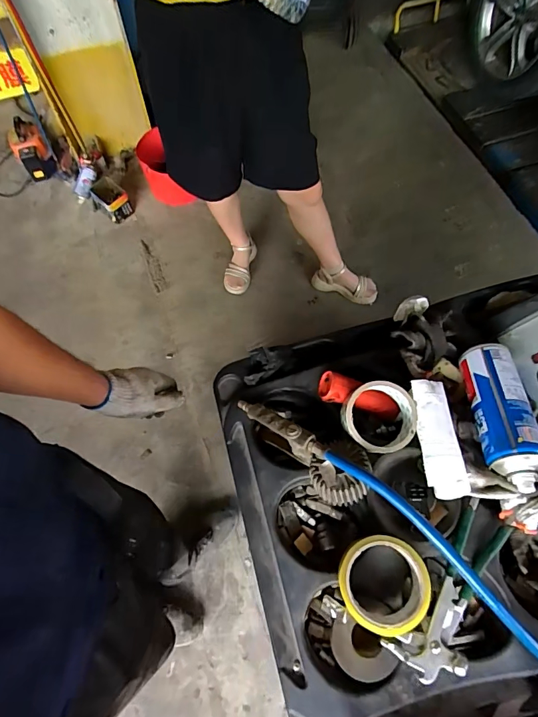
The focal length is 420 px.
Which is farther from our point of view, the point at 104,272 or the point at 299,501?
the point at 104,272

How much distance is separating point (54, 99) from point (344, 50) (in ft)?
4.726

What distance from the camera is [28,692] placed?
286mm

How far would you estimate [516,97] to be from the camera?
6.494 ft

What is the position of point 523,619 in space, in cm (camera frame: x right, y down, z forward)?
(28.0, 28.7, 46.2)

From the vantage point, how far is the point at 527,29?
1851 mm

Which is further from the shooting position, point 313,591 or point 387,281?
point 387,281

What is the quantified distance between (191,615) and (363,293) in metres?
1.184

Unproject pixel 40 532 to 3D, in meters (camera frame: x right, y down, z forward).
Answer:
(-0.170, 0.129, 0.312)

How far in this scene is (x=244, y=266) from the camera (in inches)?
65.64

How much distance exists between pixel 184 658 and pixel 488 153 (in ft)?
7.944

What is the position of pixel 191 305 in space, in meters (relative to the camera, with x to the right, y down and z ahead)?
(-0.305, -0.208, 1.654)

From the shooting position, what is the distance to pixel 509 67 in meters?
1.963

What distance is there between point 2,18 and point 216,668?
7.978ft

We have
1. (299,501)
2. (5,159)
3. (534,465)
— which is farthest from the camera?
(5,159)

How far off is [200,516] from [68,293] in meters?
1.062

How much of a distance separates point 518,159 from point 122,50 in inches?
72.57

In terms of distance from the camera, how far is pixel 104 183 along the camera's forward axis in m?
1.843

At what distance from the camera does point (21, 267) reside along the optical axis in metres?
1.696

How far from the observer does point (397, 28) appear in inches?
89.56

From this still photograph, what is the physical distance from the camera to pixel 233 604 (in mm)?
1183

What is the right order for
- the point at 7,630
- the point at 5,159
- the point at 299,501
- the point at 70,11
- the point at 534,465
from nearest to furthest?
the point at 7,630 < the point at 534,465 < the point at 299,501 < the point at 70,11 < the point at 5,159
